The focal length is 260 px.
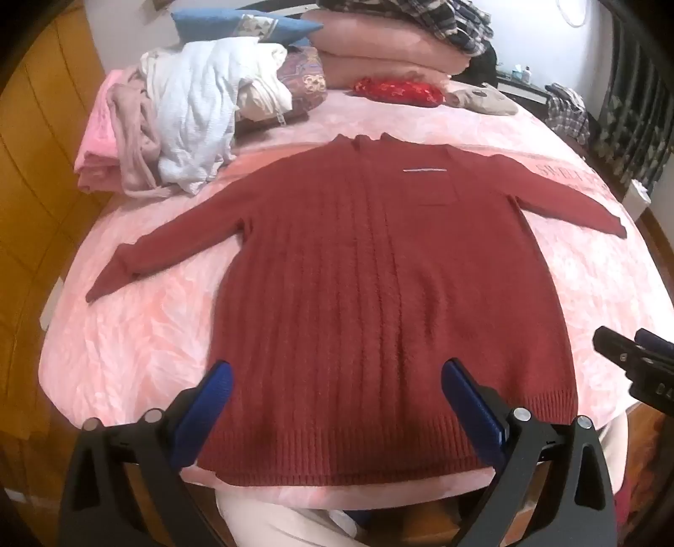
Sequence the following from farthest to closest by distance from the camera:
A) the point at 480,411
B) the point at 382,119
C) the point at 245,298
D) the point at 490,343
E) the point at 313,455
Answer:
the point at 382,119 > the point at 245,298 > the point at 490,343 > the point at 313,455 > the point at 480,411

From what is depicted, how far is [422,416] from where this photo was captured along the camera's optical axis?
22.1 centimetres

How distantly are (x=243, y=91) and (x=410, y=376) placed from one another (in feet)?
2.119

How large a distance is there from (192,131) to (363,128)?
41.2cm

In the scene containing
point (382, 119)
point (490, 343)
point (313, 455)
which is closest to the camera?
point (313, 455)

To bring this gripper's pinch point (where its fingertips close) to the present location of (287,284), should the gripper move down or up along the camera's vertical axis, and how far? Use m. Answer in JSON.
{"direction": "up", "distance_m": 0.035}

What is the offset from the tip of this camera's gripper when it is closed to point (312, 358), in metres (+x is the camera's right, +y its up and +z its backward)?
(-0.025, -0.044, -0.136)

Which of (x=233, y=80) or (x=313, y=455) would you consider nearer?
(x=313, y=455)

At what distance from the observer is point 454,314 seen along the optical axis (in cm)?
28.0

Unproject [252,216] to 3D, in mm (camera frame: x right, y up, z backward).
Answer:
(-133, 107, -383)

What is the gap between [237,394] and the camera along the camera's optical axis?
247 millimetres

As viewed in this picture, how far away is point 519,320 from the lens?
261 mm

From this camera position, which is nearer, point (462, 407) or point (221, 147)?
point (462, 407)

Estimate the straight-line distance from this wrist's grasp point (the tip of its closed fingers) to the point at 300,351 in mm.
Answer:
150

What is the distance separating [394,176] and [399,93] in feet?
1.599

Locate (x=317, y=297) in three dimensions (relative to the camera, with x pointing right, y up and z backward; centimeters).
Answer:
(-2.3, -1.5, -30.5)

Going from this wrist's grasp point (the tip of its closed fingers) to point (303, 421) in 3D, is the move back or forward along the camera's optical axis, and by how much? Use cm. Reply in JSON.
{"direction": "forward", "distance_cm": 10.1}

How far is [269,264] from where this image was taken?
0.334 meters

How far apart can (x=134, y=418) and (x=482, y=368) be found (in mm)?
460

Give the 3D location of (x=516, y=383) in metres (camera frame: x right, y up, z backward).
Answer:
(0.202, -0.111, -0.223)

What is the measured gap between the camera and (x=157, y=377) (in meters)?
0.278

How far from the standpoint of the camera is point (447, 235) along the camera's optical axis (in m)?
0.340

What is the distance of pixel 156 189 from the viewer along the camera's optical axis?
490mm

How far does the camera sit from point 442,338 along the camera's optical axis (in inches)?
10.53

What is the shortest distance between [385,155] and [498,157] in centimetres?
25.4

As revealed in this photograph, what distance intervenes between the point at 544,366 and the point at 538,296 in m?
0.098
